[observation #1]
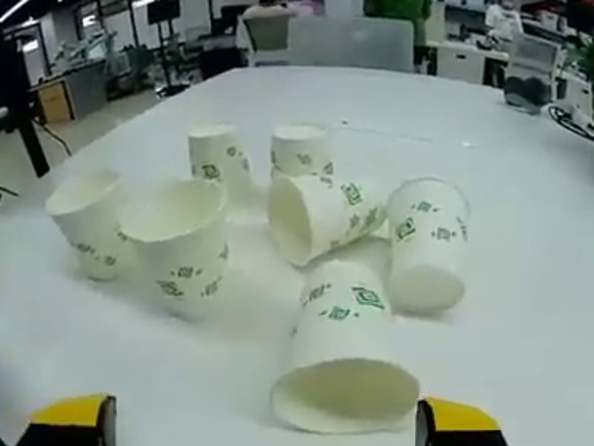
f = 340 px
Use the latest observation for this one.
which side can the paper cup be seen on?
Left
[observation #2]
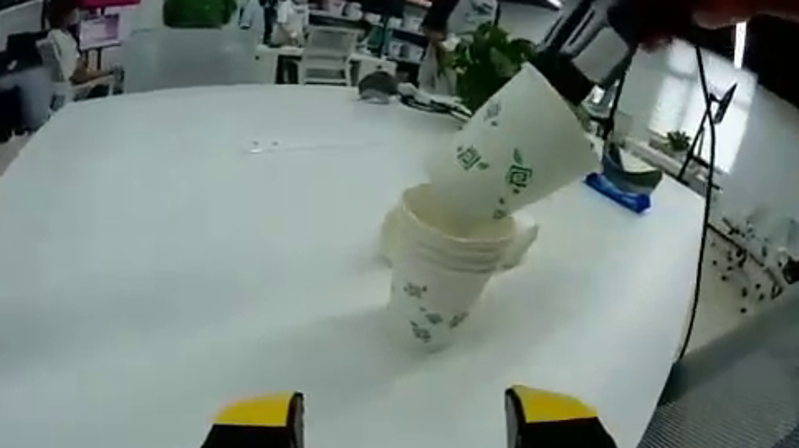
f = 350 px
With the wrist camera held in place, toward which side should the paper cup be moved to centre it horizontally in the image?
Left
